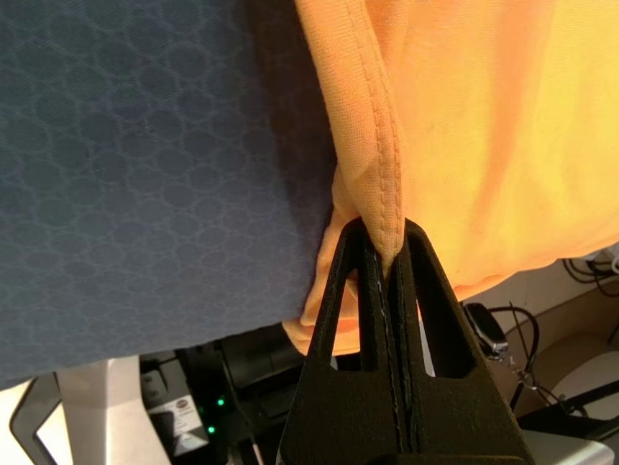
[request] Depth estimate for the point at (76, 124), please. Answer in millimetres.
[reply] 94
[request] Please determine whether the garment seen at (561, 110) is closer to the camera than the point at (158, 211).
[reply] no
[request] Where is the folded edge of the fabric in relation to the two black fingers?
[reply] The folded edge of the fabric is between the two black fingers.
[request] Estimate the true distance between the point at (180, 188) and the garment seen at (561, 110). Answer in millimetres.
[reply] 117
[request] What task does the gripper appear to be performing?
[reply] Grasping and handling fabric
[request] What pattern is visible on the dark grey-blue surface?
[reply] The surface has a repeating pattern of rounded, honeycomb-like cells.
